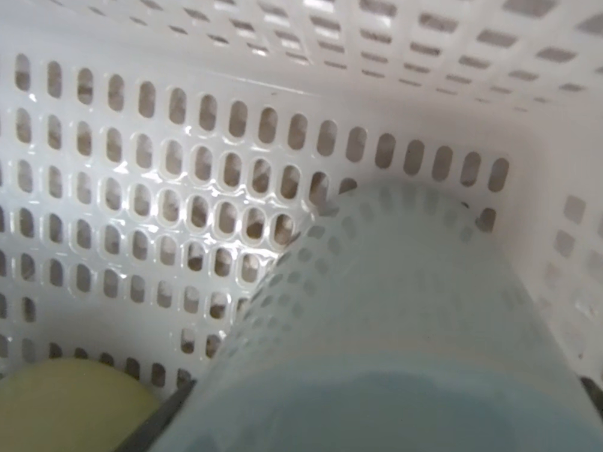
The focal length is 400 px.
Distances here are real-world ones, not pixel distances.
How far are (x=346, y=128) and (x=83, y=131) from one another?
0.283ft

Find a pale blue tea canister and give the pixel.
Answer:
(382, 287)

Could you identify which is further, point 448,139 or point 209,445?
point 448,139

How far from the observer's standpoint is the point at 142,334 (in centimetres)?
16.8

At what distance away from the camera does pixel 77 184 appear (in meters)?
0.153

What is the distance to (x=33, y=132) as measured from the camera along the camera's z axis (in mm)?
148

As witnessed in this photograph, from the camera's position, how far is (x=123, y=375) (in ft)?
0.563

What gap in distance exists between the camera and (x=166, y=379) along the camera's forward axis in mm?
173

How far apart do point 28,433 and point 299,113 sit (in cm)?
11.7

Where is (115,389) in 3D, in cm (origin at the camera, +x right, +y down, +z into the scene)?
(-6.1, 5.1, 16.7)

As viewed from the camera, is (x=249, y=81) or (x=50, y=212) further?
(x=50, y=212)

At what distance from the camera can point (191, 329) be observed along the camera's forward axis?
0.539 ft

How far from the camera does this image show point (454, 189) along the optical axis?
126 mm

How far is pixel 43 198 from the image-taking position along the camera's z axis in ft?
0.513

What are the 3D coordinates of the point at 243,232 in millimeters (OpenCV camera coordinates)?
(-18, 1, 147)

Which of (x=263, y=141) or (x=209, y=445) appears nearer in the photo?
(x=209, y=445)

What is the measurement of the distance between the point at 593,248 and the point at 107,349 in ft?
0.549
